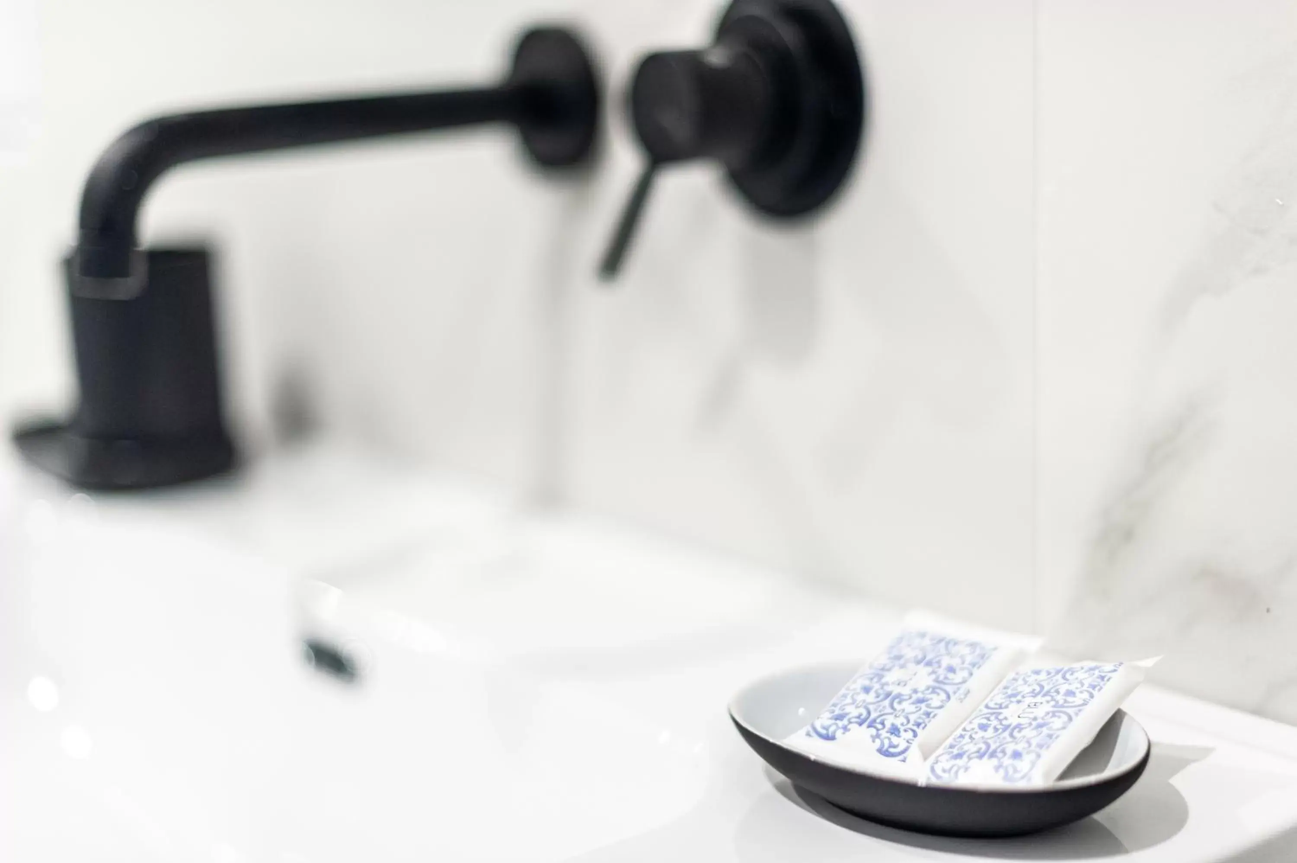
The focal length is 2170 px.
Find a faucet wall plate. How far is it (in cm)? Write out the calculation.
Location: (557, 96)
Opposite edges: (547, 27), (566, 165)
Span in pixels = √((566 − 547)² + (165 − 27)²) = 139 px
Real span ≈ 5.8 cm
Distance from the camera = focal length × real span ÷ span in pixels = 2170 × 5.8 ÷ 139 = 90.5 cm
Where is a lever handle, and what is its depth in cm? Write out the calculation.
Location: (627, 225)
Opposite edges: (603, 280), (653, 162)
Span in pixels = √((653 − 603)² + (280 − 162)²) = 128 px
Real span ≈ 4.8 cm
Distance from the camera = focal length × real span ÷ span in pixels = 2170 × 4.8 ÷ 128 = 81.4 cm
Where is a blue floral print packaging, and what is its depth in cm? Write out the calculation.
Location: (911, 696)
Opposite edges: (812, 755), (1022, 636)
Span in pixels = √((1022 − 812)² + (755 − 636)²) = 241 px
Real span ≈ 7.5 cm
Distance from the camera = focal length × real span ÷ span in pixels = 2170 × 7.5 ÷ 241 = 67.5 cm
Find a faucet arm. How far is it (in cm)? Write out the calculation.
Location: (258, 129)
Opposite edges: (83, 195), (593, 78)
Span in pixels = √((593 − 83)² + (195 − 78)²) = 523 px
Real span ≈ 19.6 cm
Distance from the camera = focal length × real span ÷ span in pixels = 2170 × 19.6 ÷ 523 = 81.3 cm
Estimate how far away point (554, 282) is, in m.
0.946
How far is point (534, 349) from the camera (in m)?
0.965
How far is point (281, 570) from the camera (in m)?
0.900
